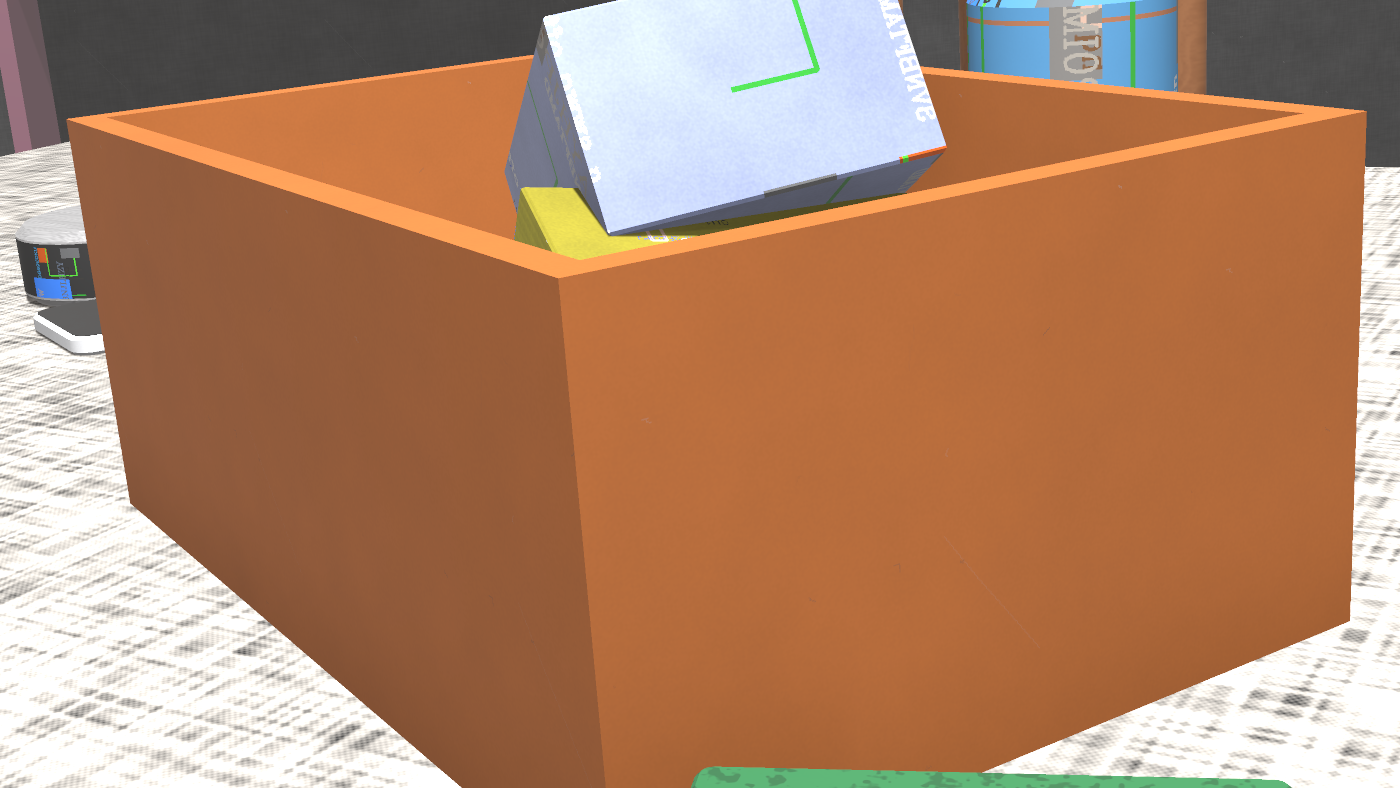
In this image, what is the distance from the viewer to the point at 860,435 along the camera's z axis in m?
0.348

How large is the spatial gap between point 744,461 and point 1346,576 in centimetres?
17.8

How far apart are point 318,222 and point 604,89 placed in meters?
0.073

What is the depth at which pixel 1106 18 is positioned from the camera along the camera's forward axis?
73.7 centimetres

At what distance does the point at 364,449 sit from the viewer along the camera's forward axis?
39.9 cm

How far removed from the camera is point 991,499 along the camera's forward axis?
14.56 inches

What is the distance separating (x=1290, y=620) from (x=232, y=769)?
9.42 inches

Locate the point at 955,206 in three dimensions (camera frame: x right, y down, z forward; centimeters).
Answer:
(4.7, -3.5, 34.9)

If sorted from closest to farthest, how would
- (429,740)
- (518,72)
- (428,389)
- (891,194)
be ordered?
1. (428,389)
2. (429,740)
3. (891,194)
4. (518,72)

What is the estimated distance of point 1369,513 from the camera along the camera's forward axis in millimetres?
505

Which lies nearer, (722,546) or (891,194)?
(722,546)

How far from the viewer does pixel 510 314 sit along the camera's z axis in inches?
12.77

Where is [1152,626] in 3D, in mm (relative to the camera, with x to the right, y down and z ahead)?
(97, 50, 404)

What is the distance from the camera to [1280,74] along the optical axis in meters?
3.112

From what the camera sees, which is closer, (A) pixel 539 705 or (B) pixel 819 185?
(A) pixel 539 705

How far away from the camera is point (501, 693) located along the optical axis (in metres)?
0.364

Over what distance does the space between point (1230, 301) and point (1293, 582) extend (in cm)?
7.3
